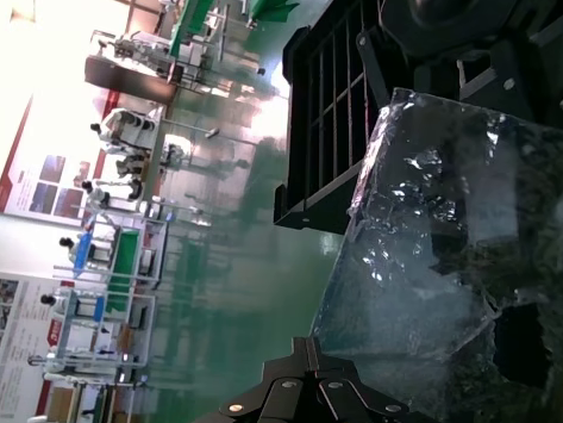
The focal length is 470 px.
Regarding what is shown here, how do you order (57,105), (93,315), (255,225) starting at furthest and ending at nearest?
(57,105)
(93,315)
(255,225)

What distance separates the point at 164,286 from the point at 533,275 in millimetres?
6447

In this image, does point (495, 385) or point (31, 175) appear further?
point (31, 175)

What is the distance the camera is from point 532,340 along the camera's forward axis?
198 millimetres

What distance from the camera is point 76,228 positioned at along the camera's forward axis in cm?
751.5

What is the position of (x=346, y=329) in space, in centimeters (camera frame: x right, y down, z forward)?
(2.8, 5.0, 20.3)

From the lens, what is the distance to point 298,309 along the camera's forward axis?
2698 millimetres

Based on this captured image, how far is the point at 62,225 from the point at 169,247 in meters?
2.208

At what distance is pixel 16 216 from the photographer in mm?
7227

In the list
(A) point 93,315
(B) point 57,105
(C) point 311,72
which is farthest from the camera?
(B) point 57,105

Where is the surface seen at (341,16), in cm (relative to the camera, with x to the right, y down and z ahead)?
(8.6, -28.2, 65.5)

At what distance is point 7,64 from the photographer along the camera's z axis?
761.8 centimetres

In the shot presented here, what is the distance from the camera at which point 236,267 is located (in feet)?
12.572

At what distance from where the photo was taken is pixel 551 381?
19.7 centimetres

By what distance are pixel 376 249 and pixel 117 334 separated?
23.390 ft

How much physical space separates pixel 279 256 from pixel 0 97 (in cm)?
675.2

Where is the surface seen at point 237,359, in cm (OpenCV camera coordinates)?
(-31.2, 104.4, 338.9)

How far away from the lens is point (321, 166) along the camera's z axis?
641 millimetres

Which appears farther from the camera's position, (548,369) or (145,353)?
(145,353)

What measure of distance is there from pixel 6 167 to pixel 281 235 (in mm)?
6075

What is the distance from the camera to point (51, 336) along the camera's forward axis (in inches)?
268.75

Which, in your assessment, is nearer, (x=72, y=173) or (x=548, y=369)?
(x=548, y=369)

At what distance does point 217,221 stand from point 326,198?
13.538 ft
